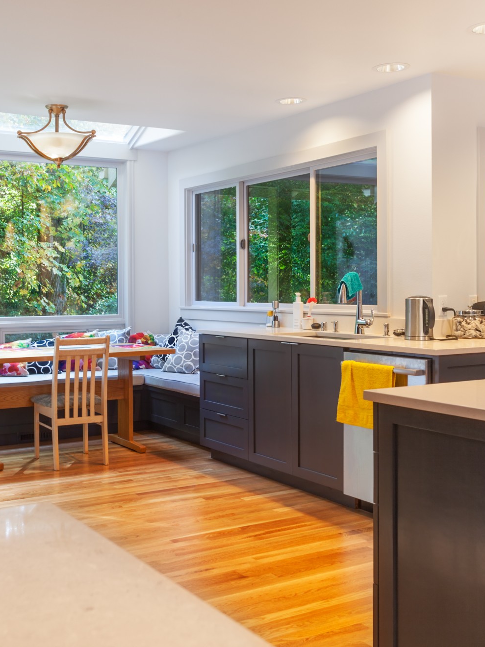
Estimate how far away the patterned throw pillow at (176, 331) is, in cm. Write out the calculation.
Edge pixels: (189, 323), (166, 346)
Actual span ≈ 28.8 cm
Span in the image = √((189 − 166)² + (346 − 323)²) = 33 px
Focal length ≈ 730 px
Distance from the camera = focal length × actual span / span in the image = 730 × 28.8 / 33 = 637.1 cm
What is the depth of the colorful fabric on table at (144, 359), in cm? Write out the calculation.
Edge pixels: (142, 332), (142, 368)
Actual span ≈ 30.4 cm
Span in the image = 368 − 332 = 36 px
Distance from the camera = focal length × actual span / span in the image = 730 × 30.4 / 36 = 616.4 cm
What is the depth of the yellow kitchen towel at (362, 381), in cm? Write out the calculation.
Edge pixels: (368, 363), (360, 426)
Actual span ≈ 33.2 cm
Span in the image = √((368 − 360)² + (426 − 363)²) = 64 px
Distance from the camera = focal length × actual span / span in the image = 730 × 33.2 / 64 = 378.7 cm
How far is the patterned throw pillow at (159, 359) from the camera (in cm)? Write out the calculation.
Edge pixels: (164, 333), (159, 369)
Actual span ≈ 32.3 cm
Span in the image = √((164 − 159)² + (369 − 333)²) = 36 px
Distance from the camera = focal length × actual span / span in the image = 730 × 32.3 / 36 = 655.0 cm
